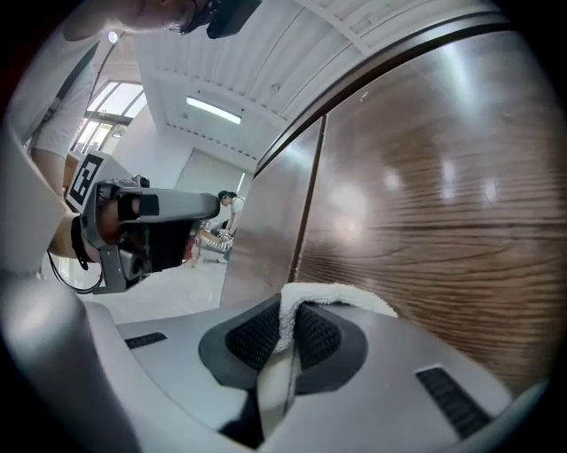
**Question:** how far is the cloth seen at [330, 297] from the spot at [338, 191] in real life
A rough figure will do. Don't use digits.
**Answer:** Nine centimetres.

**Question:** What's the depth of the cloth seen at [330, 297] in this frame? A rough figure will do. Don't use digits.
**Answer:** Ten centimetres.

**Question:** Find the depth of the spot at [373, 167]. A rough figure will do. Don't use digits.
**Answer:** Nine centimetres.

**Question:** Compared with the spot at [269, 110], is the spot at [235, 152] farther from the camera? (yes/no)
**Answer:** Yes.

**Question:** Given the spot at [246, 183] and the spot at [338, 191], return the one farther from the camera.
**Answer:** The spot at [246, 183].

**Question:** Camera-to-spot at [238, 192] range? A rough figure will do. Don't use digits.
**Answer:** Four hundred thirty-two centimetres.

